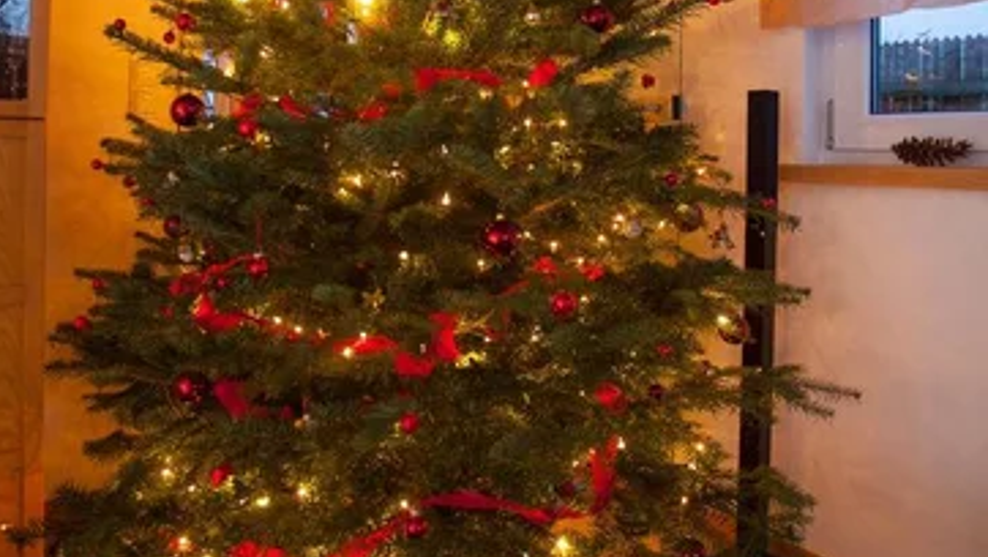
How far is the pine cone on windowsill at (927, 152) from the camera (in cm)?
156.7
